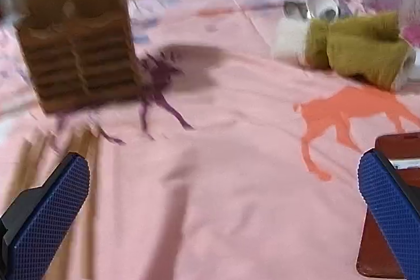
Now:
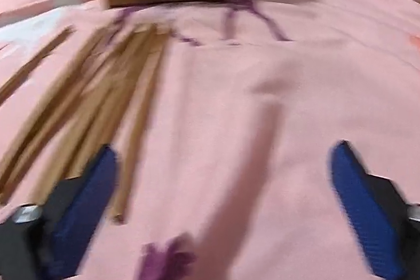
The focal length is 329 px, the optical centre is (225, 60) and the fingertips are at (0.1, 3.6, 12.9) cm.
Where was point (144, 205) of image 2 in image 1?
[102, 270]
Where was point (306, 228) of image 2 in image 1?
[212, 269]
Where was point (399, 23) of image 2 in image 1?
[285, 92]
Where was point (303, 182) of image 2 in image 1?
[207, 239]
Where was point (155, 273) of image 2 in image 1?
out of view
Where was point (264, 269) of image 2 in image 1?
out of view
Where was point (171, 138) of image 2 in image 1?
[112, 221]
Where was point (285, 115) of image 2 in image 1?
[191, 192]
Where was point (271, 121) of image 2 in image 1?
[181, 198]
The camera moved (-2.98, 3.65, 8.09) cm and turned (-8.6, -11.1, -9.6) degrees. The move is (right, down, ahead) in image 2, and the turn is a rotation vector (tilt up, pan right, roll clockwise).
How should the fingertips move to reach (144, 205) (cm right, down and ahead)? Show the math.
In image 1: (102, 270)
Lens distortion: too large to triangulate
Depth ≈ 15.3 cm
Right of the camera ≈ -4.1 cm
Down from the camera ≈ 7.4 cm
Offset = (right, down, depth) - fingertips = (-4.1, 7.4, 15.3) - (0.1, 3.6, 12.9) = (-4.2, 3.8, 2.4) cm
Between the fingers? no
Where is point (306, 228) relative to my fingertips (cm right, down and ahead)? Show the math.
In image 1: (212, 269)
Lens distortion: too large to triangulate
Depth ≈ 14.0 cm
Right of the camera ≈ 3.9 cm
Down from the camera ≈ 8.1 cm
Offset = (right, down, depth) - fingertips = (3.9, 8.1, 14.0) - (0.1, 3.6, 12.9) = (3.8, 4.5, 1.1) cm
Between the fingers? no
